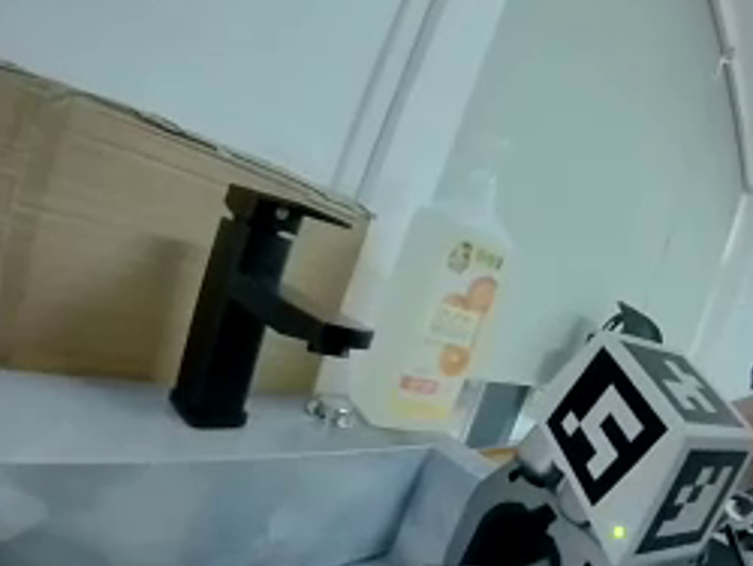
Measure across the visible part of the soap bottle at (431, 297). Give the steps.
Real size: about 10.9 cm
Edges: (390, 280), (492, 324)
Apparent size = sqrt((492 - 390)^2 + (324 - 280)^2) = 111 px
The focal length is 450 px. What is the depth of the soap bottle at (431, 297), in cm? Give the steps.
Depth = focal length * real size / apparent size = 450 * 10.9 / 111 = 44.2 cm
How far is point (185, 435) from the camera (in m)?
0.28
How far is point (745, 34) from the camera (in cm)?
194.8
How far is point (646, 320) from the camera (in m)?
1.49
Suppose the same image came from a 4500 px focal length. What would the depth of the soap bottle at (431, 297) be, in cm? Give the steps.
Depth = focal length * real size / apparent size = 4500 * 10.9 / 111 = 441.9 cm
